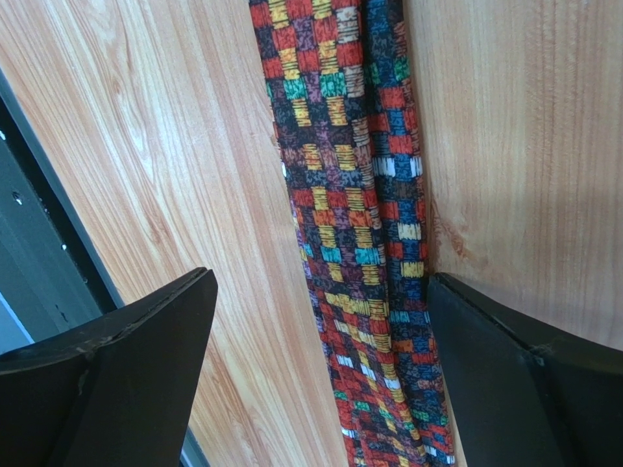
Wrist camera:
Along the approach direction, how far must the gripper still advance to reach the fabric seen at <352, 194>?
14 mm ahead.
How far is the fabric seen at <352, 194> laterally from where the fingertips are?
Estimate: 10 mm to the right.
